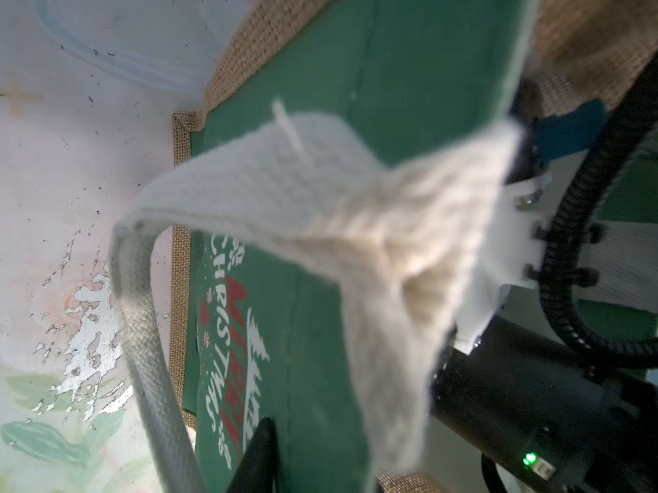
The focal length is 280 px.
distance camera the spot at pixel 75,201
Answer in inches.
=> 7.3 in.
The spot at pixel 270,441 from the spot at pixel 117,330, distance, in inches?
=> 7.9 in.
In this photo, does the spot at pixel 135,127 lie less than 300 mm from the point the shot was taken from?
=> Yes.
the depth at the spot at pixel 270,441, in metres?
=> 0.078 m.
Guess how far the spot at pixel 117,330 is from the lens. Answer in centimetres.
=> 20.7 cm.
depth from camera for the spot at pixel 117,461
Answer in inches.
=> 8.7 in.
